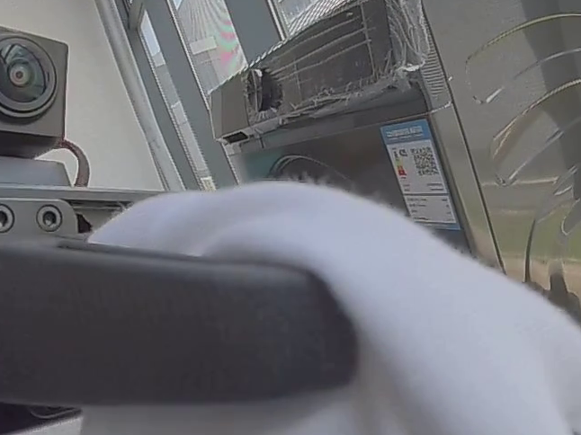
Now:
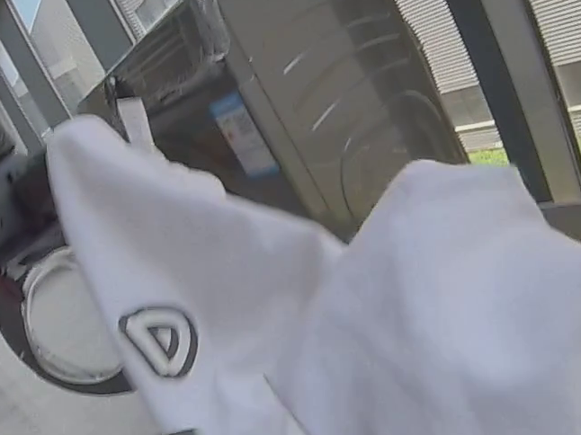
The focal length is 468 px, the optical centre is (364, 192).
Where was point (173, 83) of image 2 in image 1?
[338, 90]
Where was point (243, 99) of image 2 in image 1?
[431, 128]
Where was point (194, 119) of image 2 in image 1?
[357, 137]
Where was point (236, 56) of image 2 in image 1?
[433, 71]
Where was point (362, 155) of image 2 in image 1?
[551, 220]
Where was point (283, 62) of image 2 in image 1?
[486, 89]
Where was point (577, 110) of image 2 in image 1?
out of view
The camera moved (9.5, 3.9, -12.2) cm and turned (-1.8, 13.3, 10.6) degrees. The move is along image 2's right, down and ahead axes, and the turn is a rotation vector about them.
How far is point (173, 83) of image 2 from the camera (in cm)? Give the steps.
Match in image 1: (338, 90)
Lens distortion: too large to triangulate
Depth: about 57.4 cm
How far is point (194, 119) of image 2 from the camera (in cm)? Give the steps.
Match in image 1: (357, 137)
Lens distortion: too large to triangulate
Depth: about 61.2 cm
